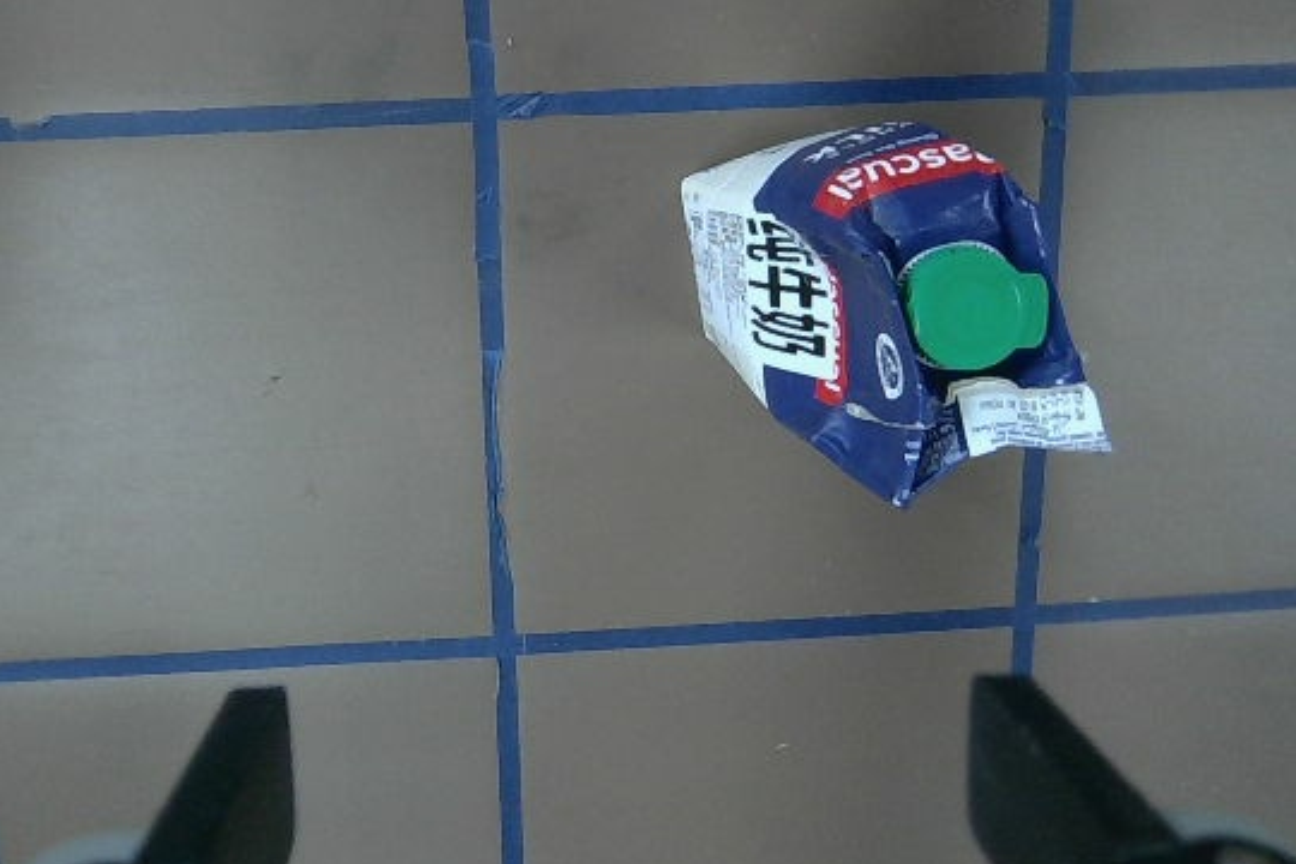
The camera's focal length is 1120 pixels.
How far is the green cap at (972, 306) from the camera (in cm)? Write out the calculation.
Real size ≈ 3.5 cm
Edges: (906, 306), (1047, 306)
Size in the image = 1047 - 906 = 141 px
Depth = focal length · real size / size in the image = 1120 · 3.5 / 141 = 27.8 cm
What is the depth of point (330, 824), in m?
0.517
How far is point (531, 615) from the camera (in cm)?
49.8
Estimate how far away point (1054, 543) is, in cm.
50.0
